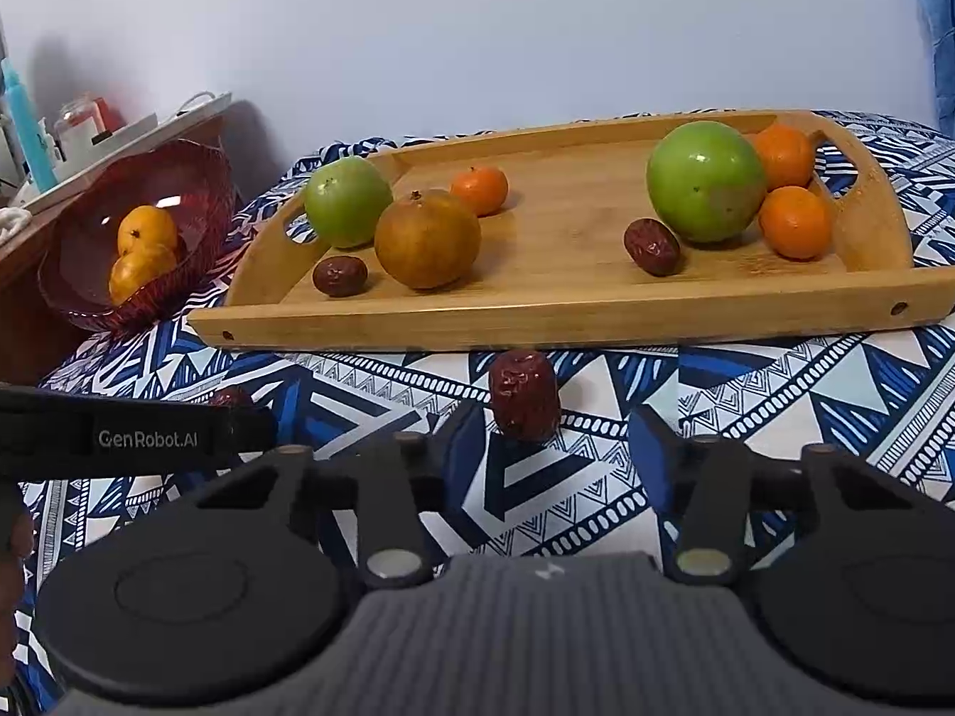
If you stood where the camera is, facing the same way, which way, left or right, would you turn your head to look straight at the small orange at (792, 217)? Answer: right
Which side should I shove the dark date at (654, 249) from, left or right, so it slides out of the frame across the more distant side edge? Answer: right
